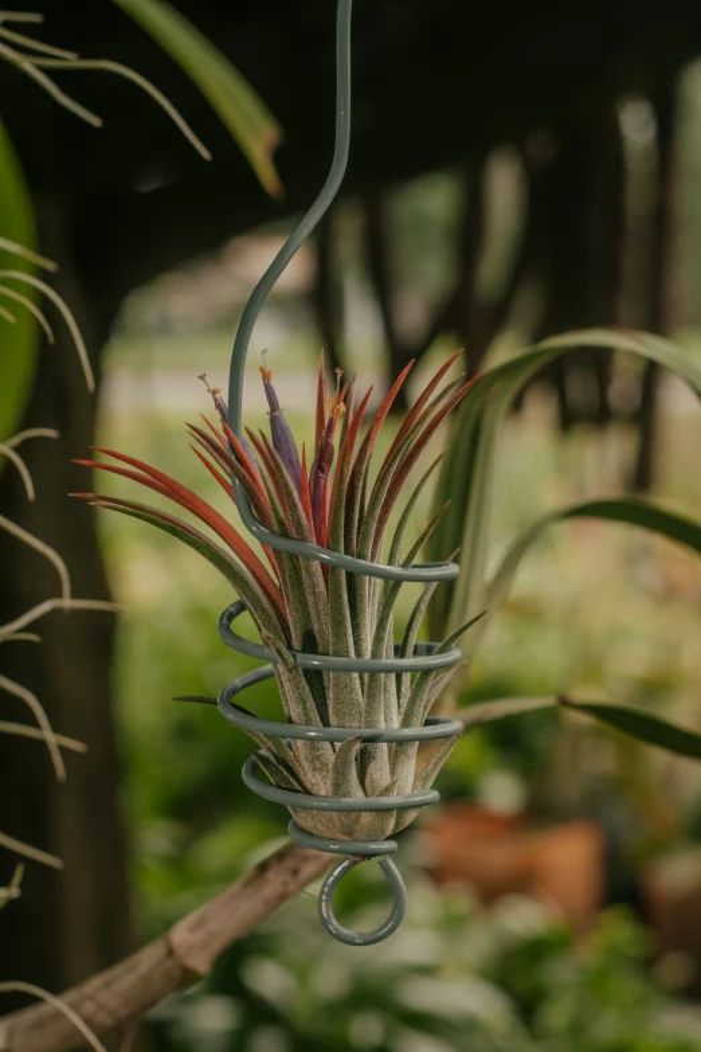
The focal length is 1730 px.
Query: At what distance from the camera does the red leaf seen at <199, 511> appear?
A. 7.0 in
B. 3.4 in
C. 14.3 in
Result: C
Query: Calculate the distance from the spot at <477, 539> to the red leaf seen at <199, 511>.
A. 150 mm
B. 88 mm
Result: A
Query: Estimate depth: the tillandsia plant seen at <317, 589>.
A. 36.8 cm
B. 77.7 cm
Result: A
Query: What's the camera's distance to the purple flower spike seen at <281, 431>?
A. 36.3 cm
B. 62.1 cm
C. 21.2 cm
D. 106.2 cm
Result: A
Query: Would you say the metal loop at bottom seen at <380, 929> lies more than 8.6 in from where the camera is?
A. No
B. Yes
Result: B
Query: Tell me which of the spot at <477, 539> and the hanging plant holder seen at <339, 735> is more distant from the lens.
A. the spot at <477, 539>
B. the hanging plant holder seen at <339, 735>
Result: A
